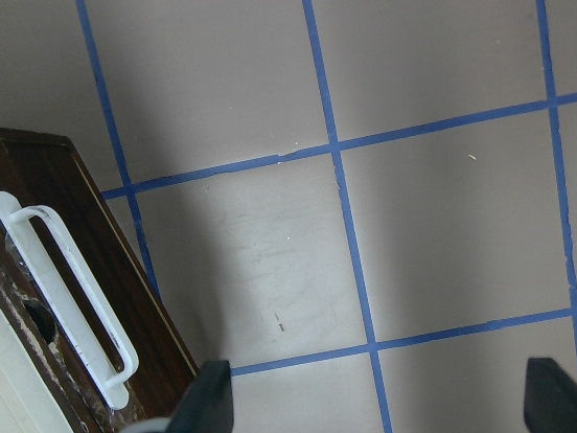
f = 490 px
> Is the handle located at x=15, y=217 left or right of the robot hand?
Left
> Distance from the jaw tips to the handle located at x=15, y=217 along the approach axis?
About 23.3 cm
